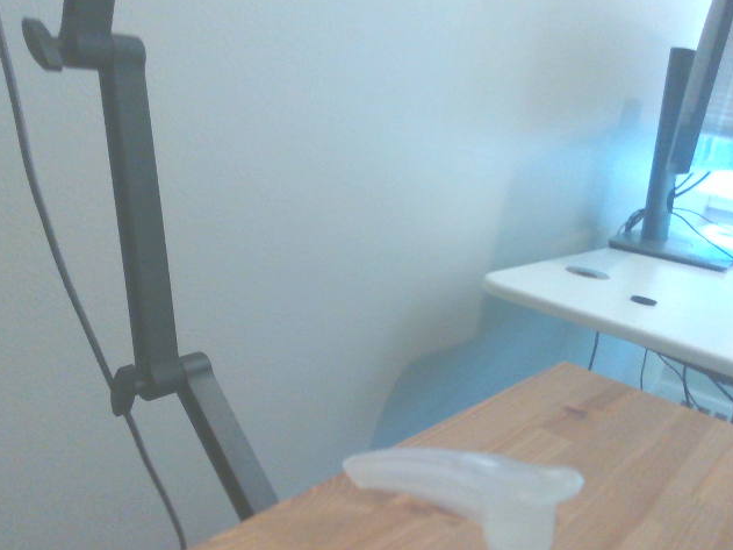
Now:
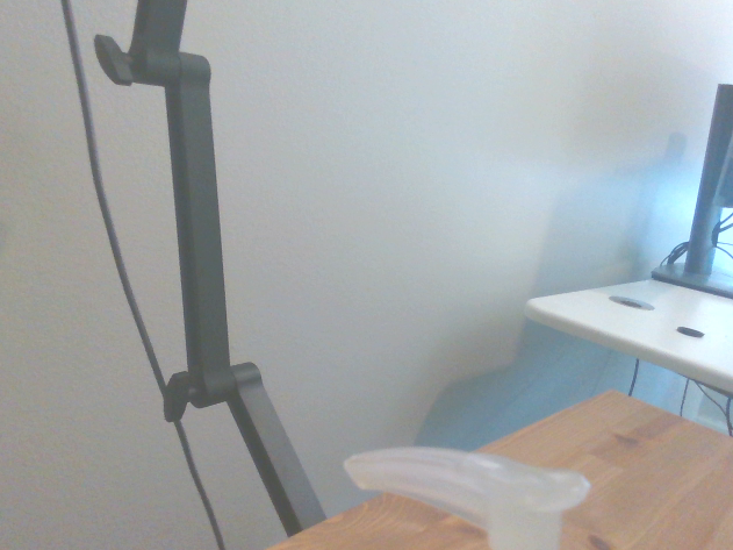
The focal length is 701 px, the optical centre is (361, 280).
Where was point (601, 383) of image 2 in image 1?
[562, 350]
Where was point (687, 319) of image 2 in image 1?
[642, 287]
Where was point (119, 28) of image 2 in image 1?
[47, 10]
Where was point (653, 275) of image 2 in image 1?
[610, 243]
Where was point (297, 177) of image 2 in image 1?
[248, 159]
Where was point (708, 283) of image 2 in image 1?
[663, 249]
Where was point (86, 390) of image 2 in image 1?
[38, 382]
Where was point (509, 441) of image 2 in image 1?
[461, 418]
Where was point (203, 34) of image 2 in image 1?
[142, 15]
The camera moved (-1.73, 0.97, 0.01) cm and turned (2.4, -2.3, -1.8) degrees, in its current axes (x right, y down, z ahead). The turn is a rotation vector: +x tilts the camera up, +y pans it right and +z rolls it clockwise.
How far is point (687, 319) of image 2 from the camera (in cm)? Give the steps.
In image 1: (642, 287)
Lens distortion: small
Corrected for the turn = (642, 287) rotated by (-2.4, 2.3, 1.8) degrees = (675, 326)
Shift in x = 675 − 687 = -12 px
Pixels from centre = 675 − 361 = 314 px
Depth = (focal length × move right − pixels from centre × move ahead) ÷ shift = (701 × (-1.73) − 314 × 0.01) ÷ (-12) = (-1212.73 − 3.14) ÷ (-12) = -1215.87 ÷ (-12) = 101.3 cm
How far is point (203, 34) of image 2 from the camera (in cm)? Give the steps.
In image 1: (142, 15)
Lens distortion: small
Corrected for the turn = (142, 15) rotated by (-2.4, 2.3, 1.8) degrees = (183, 45)
Shift in x = 183 − 203 = -20 px
Pixels from centre = 183 − 361 = -178 px
Depth = (focal length × move right − pixels from centre × move ahead) ÷ shift = (701 × (-1.73) − (-178) × 0.01) ÷ (-20) = (-1212.73 − (-1.78)) ÷ (-20) = -1210.95 ÷ (-20) = 60.5 cm
